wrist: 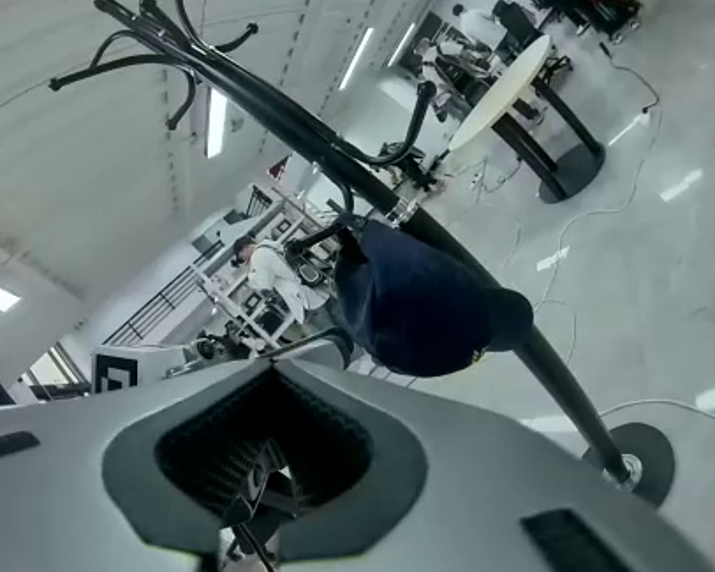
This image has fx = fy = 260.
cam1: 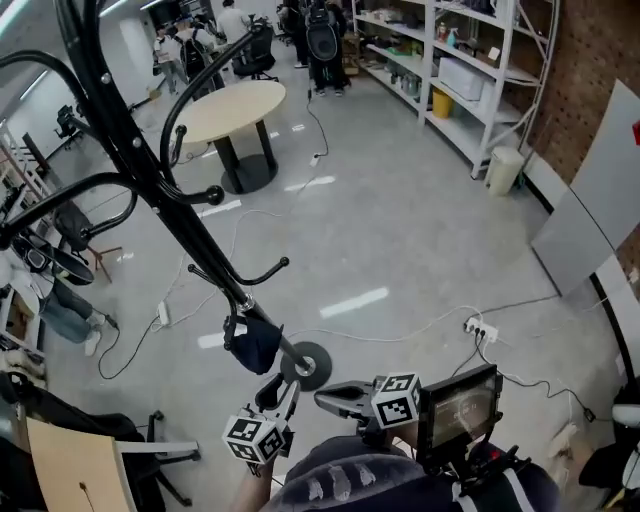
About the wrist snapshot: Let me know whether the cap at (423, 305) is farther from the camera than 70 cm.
No.

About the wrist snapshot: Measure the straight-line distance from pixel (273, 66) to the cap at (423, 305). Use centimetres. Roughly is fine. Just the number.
353

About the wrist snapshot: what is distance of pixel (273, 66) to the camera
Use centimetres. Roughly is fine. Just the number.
241

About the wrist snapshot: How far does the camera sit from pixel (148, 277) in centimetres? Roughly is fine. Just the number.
396

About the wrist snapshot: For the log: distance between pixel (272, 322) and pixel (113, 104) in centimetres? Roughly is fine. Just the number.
280

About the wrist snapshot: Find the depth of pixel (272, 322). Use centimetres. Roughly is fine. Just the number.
315

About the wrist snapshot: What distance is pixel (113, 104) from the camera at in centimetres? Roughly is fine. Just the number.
110

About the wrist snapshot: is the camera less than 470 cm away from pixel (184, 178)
Yes.

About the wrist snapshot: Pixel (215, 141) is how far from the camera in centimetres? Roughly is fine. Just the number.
213

